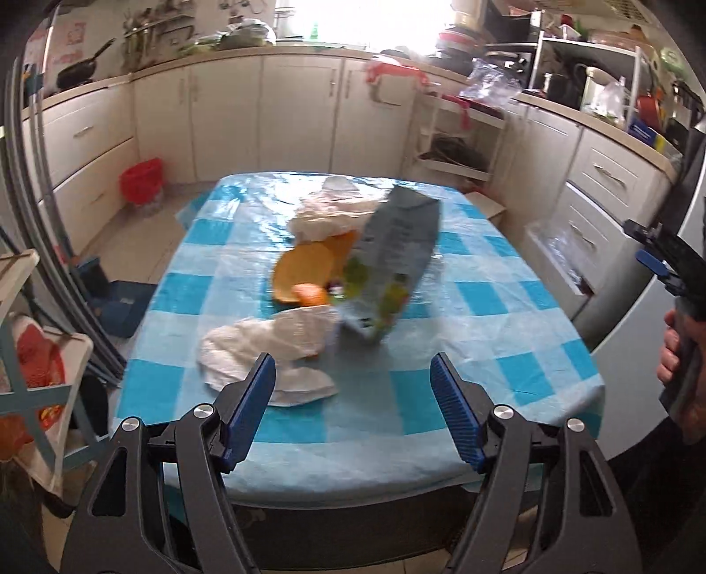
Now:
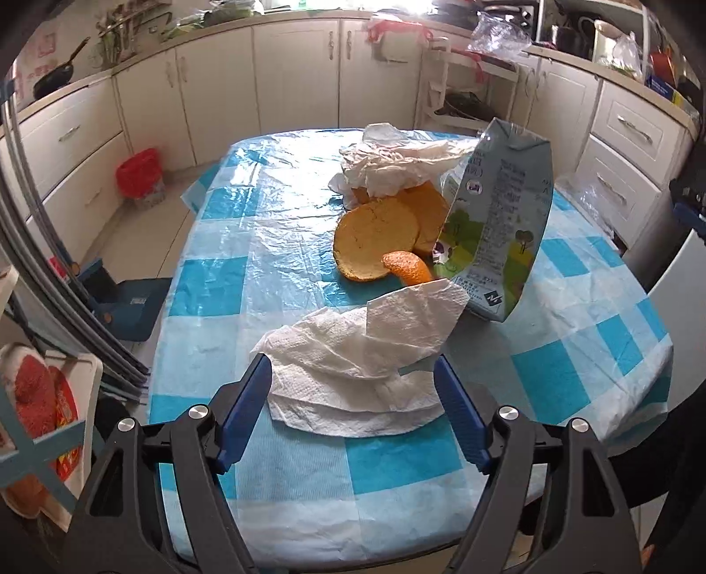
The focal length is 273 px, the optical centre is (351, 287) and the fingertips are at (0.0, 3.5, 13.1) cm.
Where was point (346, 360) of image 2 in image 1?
[256, 351]
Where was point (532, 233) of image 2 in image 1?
[408, 275]
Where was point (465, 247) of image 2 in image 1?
[355, 283]
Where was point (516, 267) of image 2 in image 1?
[390, 301]
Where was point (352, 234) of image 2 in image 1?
[286, 268]
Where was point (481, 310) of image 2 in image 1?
[356, 330]
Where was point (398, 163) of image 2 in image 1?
[327, 216]
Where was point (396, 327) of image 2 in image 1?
[288, 333]
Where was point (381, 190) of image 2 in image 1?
[313, 236]
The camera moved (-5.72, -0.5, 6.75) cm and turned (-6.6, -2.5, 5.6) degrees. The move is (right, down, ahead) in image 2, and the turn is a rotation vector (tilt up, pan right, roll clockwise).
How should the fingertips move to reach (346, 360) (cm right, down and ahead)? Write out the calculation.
In image 1: (256, 351)
Lens distortion: too large to triangulate
Depth ≈ 13.8 cm
Right of the camera = (x - centre x) × depth / focal length = (346 - 351) × 13.8 / 273 = -0.3 cm
Down from the camera = (y - centre y) × depth / focal length = (360 - 287) × 13.8 / 273 = 3.7 cm
From the fingertips = (right, down, depth) - fingertips = (-0.3, 3.7, 13.8) - (0.0, 3.5, 13.1) = (-0.3, 0.2, 0.7) cm
Between the fingers? maybe
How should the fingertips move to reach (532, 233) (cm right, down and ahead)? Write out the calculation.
In image 1: (408, 275)
Lens distortion: too large to triangulate
Depth ≈ 13.6 cm
Right of the camera ≈ 11.0 cm
Down from the camera ≈ -3.2 cm
From the fingertips = (right, down, depth) - fingertips = (11.0, -3.2, 13.6) - (0.0, 3.5, 13.1) = (11.0, -6.7, 0.5) cm
Between the fingers? no
